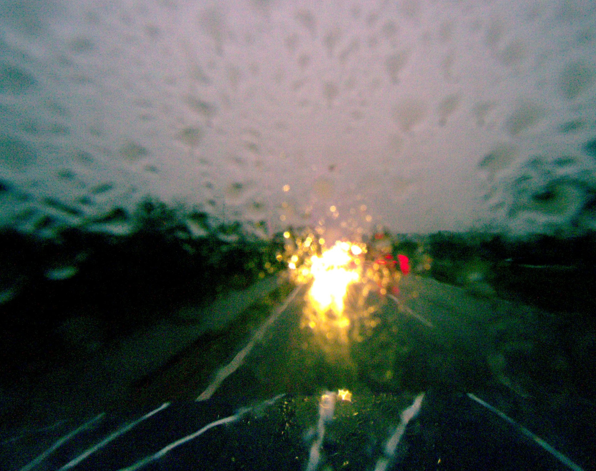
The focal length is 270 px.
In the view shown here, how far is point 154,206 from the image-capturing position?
7649 cm

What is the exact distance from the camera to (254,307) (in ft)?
31.1

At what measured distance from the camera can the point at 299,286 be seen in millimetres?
13566

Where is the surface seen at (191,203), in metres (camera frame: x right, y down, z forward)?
(-19.33, -5.75, 54.08)

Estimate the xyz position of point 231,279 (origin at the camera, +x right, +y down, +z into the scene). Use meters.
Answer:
(-3.84, 2.67, 16.63)

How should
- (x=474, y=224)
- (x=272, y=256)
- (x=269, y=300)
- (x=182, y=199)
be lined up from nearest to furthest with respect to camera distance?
1. (x=269, y=300)
2. (x=272, y=256)
3. (x=182, y=199)
4. (x=474, y=224)

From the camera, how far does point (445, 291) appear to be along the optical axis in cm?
1060

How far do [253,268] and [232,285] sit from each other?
5938 mm

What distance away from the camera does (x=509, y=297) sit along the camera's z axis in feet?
33.3

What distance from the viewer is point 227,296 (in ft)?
42.4

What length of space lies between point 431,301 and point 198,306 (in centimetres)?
803

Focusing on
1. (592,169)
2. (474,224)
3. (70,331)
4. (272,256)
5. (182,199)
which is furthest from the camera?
(474,224)

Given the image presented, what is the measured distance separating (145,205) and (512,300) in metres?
81.5

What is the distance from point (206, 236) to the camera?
56569 mm

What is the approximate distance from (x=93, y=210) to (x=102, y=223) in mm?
3931

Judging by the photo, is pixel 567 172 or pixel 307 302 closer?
pixel 307 302

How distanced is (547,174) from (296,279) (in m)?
16.1

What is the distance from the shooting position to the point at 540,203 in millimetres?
15450

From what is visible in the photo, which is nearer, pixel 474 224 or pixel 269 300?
pixel 269 300

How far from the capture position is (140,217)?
75077 millimetres

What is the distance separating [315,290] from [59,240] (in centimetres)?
3571

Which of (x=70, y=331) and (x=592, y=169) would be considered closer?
(x=70, y=331)

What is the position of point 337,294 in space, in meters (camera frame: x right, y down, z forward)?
(1.57, 2.29, 10.24)
